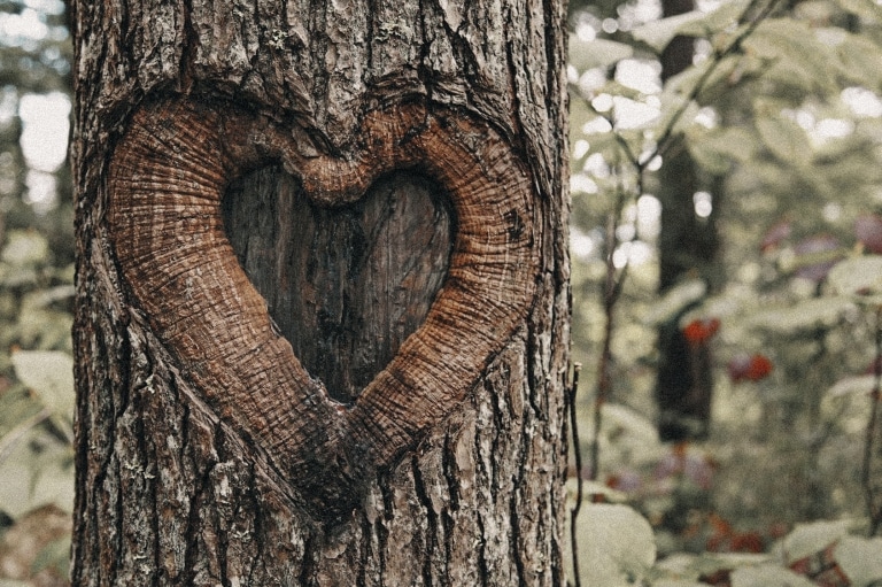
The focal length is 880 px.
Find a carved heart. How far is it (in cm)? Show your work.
Pixel: (238, 316)
Edge pixels: (107, 216), (507, 337)
Apparent size = √((507 - 107)² + (337 - 216)²) = 418 px
Physical size ≈ 26.0 cm
Distance from the camera = focal length × physical size / apparent size = 880 × 26.0 / 418 = 54.7 cm
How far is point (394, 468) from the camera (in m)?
0.56
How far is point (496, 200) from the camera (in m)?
0.56
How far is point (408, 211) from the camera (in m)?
0.57
